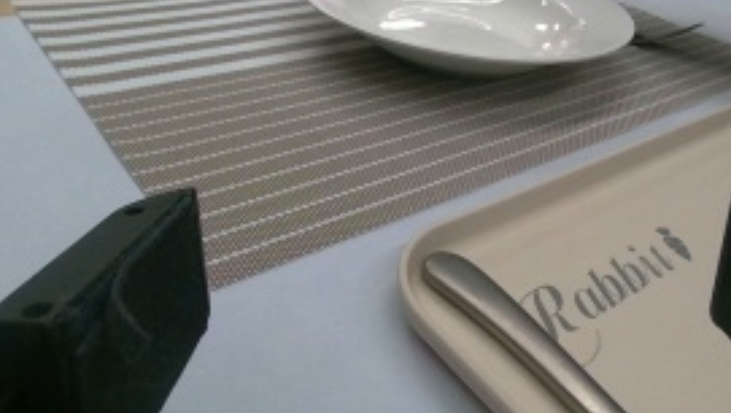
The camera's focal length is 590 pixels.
Operator: Find the distance between the white deep plate at pixel (x=462, y=6) and the camera.
A. 429 mm
B. 880 mm
Robot: A
Operator: Not the pixel distance, the real one: how far is the metal knife at pixel (x=562, y=392) from the beige tray at pixel (x=462, y=238)?
A. 34 mm
B. 71 mm
C. 16 mm
Robot: B
Operator: What distance separates the metal knife at pixel (x=562, y=392) from the camera?
A. 116 mm
B. 82 mm
C. 164 mm
Robot: C
Operator: From this vantage point, how far off is pixel (x=546, y=376)?
A. 168 mm
B. 335 mm
Robot: A
Operator: Please compute the straight-line distance between pixel (x=403, y=33) and the white deep plate at pixel (x=462, y=6).
A. 41 mm
B. 146 mm
C. 77 mm
Robot: C
Operator: I want the one farther from the camera, the beige tray at pixel (x=462, y=238) or pixel (x=257, y=149).
A. pixel (x=257, y=149)
B. the beige tray at pixel (x=462, y=238)
Robot: A
Operator: Any idea how far pixel (x=637, y=384) is from pixel (x=12, y=17)?
A. 387 mm
B. 611 mm
Robot: A
Operator: If I'm looking through this camera, how far away is pixel (x=403, y=33)?
A. 180 mm
B. 85 mm
C. 803 mm
D. 380 mm
Robot: D
